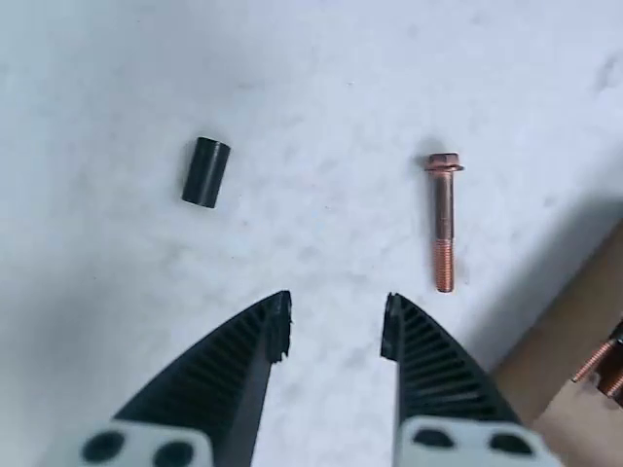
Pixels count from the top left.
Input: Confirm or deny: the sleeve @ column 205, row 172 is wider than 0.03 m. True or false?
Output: False.
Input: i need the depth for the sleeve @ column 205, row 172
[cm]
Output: 21 cm, roughly.
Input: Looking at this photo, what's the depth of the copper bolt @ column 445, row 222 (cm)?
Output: Close to 22 cm.
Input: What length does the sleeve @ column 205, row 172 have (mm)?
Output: Around 32 mm long.
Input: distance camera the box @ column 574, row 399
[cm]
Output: About 24 cm from the camera.
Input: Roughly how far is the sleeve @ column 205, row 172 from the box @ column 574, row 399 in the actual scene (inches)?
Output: It comes to 9 in.
